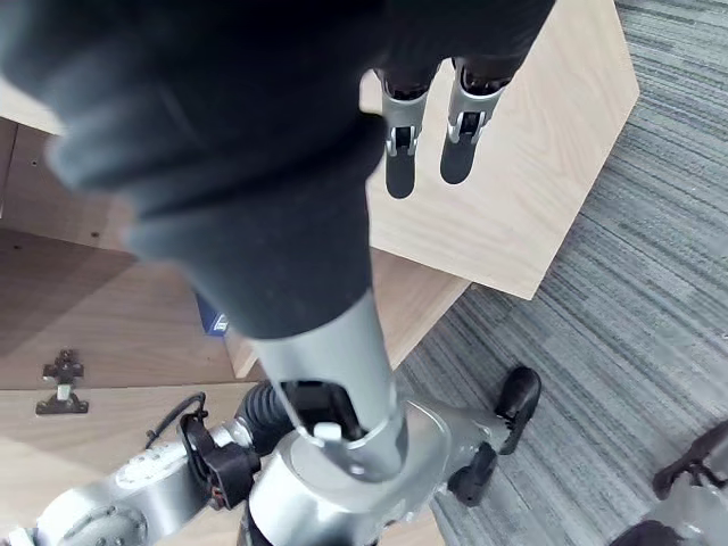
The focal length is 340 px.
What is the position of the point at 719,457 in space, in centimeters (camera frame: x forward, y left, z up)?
(51.4, -56.3, -26.5)

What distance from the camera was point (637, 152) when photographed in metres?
0.691

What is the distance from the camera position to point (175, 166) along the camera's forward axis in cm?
7.3

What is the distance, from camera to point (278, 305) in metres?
0.113

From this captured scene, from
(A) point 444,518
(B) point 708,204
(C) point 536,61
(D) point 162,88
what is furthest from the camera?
(A) point 444,518

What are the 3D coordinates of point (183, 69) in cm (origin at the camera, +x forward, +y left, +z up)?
(6.0, 3.0, 3.8)

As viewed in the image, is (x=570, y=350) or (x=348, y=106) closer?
(x=348, y=106)

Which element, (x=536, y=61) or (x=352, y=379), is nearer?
(x=352, y=379)

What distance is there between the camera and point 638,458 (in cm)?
58.5

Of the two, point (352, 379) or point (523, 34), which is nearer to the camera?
point (523, 34)

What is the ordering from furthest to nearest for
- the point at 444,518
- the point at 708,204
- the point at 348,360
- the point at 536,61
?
1. the point at 444,518
2. the point at 708,204
3. the point at 536,61
4. the point at 348,360

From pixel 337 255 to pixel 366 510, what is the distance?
0.265 meters

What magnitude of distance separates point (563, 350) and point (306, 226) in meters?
0.757

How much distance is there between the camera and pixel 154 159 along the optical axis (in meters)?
0.072

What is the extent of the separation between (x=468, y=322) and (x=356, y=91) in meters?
0.836

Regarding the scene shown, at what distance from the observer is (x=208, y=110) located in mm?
65

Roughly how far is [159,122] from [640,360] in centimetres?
79.3

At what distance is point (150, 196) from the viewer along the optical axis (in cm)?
7.9

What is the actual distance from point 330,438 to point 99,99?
172 millimetres

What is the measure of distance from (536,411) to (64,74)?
82.2 centimetres

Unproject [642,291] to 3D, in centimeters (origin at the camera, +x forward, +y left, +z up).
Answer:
(63.5, -53.2, -1.0)

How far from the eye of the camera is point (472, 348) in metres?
0.819

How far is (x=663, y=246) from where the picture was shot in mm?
628
